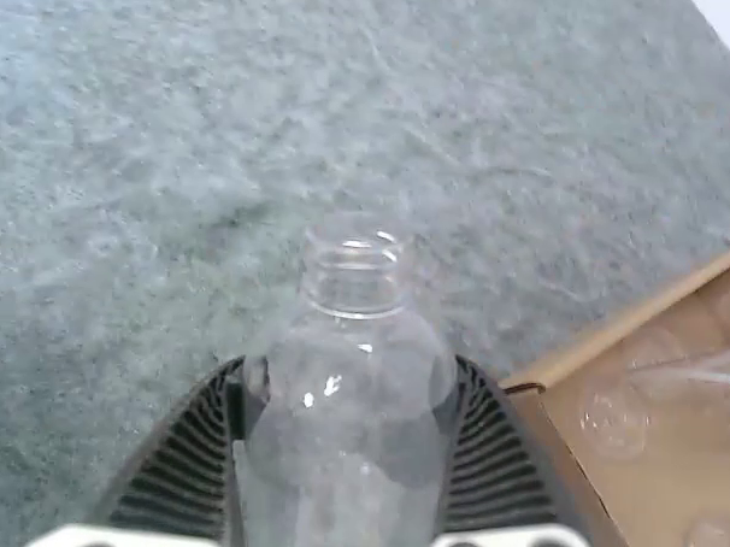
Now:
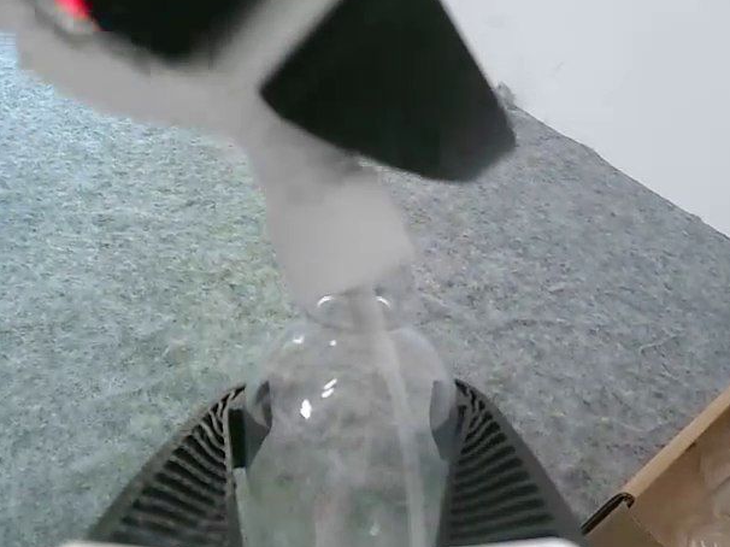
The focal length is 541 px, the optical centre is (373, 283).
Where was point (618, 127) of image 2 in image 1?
out of view
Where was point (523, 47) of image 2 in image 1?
out of view
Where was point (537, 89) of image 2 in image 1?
out of view
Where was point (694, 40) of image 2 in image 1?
out of view
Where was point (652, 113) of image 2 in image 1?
out of view
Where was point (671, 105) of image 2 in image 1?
out of view
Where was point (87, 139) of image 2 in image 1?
out of view
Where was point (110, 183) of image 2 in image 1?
out of view
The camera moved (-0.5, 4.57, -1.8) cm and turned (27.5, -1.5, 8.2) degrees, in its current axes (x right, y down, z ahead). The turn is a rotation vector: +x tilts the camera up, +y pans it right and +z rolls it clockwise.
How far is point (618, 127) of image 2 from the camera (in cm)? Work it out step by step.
Match in image 1: out of view, so can't triangulate
Estimated depth ≈ 42.7 cm
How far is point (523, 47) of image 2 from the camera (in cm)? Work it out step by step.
Match in image 1: out of view, so can't triangulate
Estimated depth ≈ 46.9 cm
